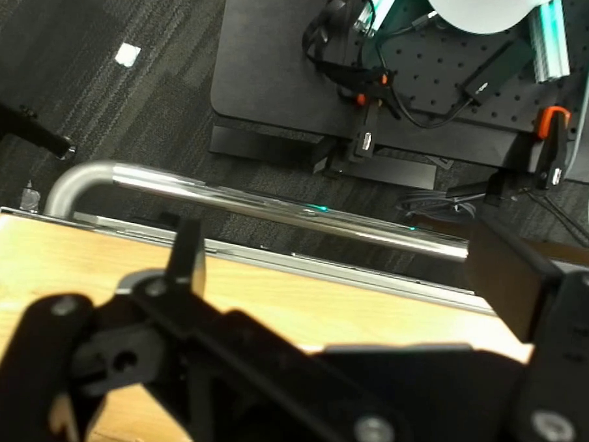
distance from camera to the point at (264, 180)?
Approximately 1275 mm
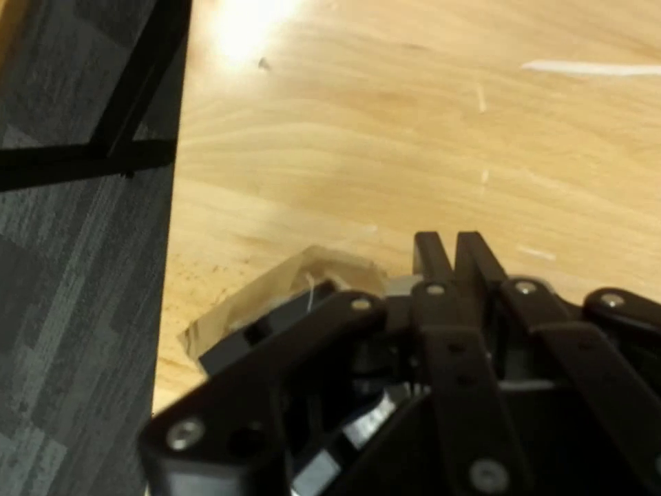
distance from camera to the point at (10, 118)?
Approximately 1336 mm
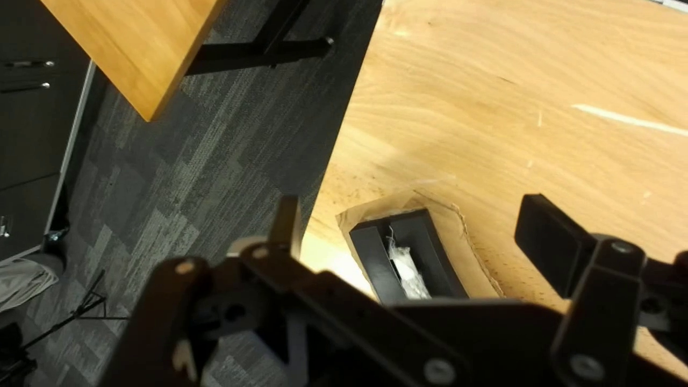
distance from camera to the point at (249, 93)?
Approximately 1428 mm
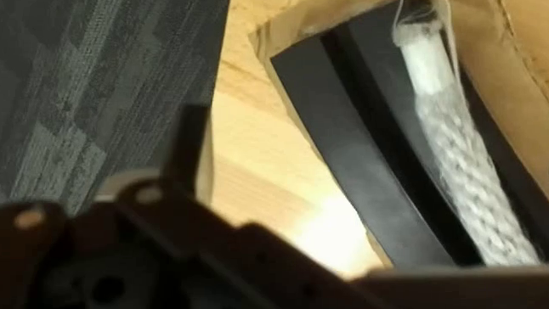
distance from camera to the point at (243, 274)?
Approximately 87 mm
